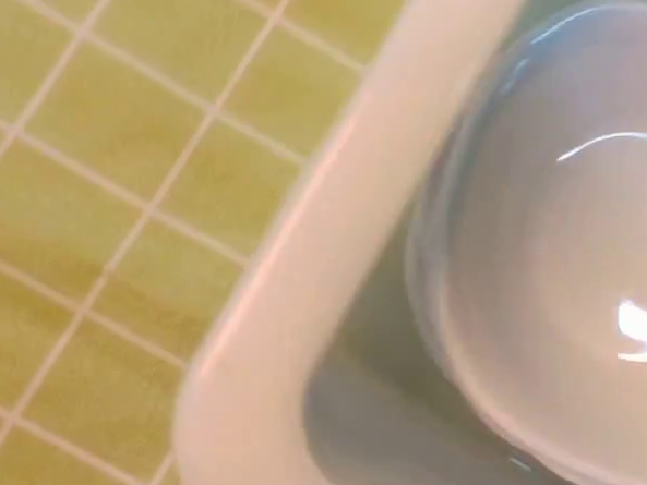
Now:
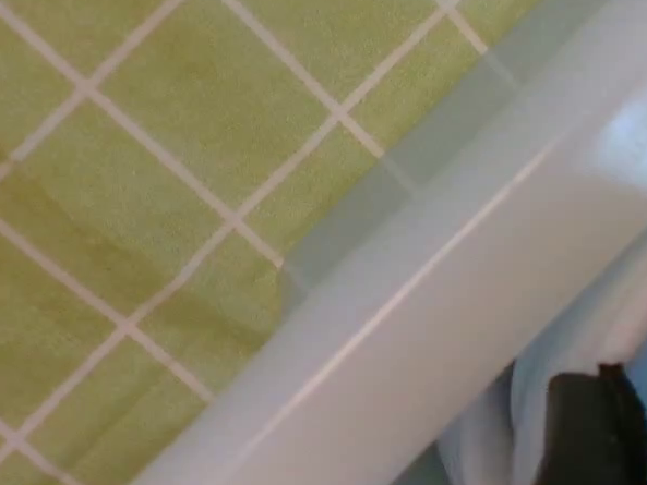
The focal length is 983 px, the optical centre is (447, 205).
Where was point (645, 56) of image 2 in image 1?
[436, 3]
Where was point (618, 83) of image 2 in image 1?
[424, 23]
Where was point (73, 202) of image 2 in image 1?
[156, 296]
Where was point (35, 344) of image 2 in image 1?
[148, 413]
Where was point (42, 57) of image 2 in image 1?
[114, 196]
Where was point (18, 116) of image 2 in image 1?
[105, 241]
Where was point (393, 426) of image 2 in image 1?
[345, 258]
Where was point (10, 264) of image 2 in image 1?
[119, 353]
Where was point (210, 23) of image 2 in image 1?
[226, 144]
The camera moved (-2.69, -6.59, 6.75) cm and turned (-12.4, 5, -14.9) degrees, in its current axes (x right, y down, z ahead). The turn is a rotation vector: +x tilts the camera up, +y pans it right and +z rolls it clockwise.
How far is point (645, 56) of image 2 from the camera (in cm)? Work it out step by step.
Match in image 1: (436, 3)
Lens distortion: small
Without the rotation = (436, 3) rotated by (12.4, -5, 14.9) degrees = (432, -239)
Shift in y = -239 − 56 = -295 px
Pixels from centre = -239 − 205 = -444 px
Depth = (focal length × move down − pixels from centre × move ahead) / shift = (983 × (-6.59) − (-444) × 6.75) / (-295) = (-6477.97 − (-2997)) / (-295) = -3480.97 / (-295) = 11.8 cm
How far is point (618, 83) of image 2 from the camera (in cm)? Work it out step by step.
Match in image 1: (424, 23)
Lens distortion: small
Without the rotation = (424, 23) rotated by (12.4, -5, 14.9) degrees = (414, -220)
Shift in y = -220 − 83 = -303 px
Pixels from centre = -220 − 205 = -425 px
Depth = (focal length × move down − pixels from centre × move ahead) / shift = (983 × (-6.59) − (-425) × 6.75) / (-303) = (-6477.97 − (-2868.75)) / (-303) = -3609.22 / (-303) = 11.9 cm
